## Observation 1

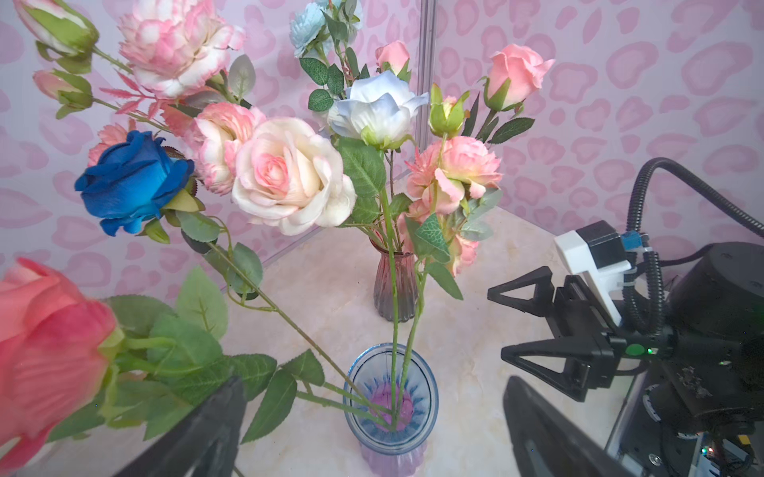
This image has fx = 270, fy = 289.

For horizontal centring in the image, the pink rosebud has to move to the left.
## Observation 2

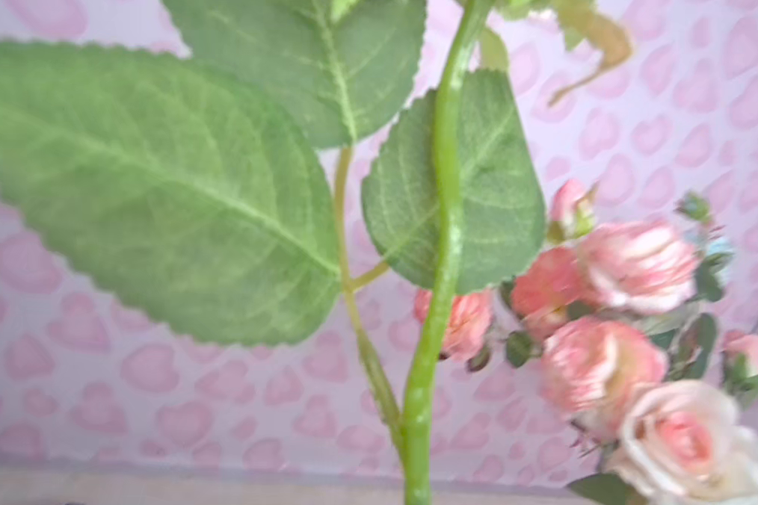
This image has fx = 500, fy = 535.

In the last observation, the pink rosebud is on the right.
